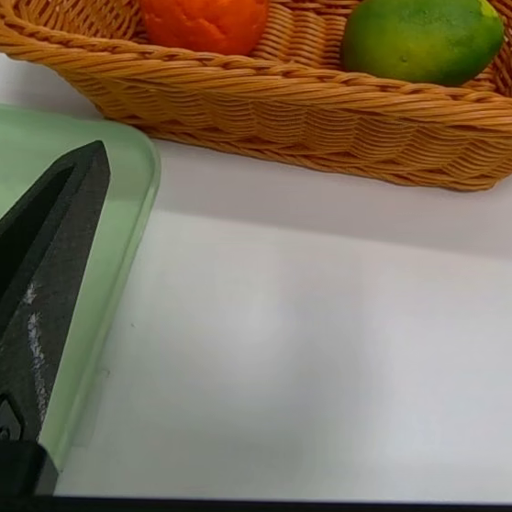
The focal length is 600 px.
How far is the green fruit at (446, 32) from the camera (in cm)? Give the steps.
Actual span ≈ 8.3 cm
Edge pixels: (346, 23), (503, 38)
Span in the image = √((503 - 346)² + (38 - 23)²) = 158 px
Depth = focal length · actual span / span in the image = 600 · 8.3 / 158 = 31.5 cm
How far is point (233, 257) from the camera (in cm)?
29.8
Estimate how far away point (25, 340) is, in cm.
8.4
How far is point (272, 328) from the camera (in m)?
0.27
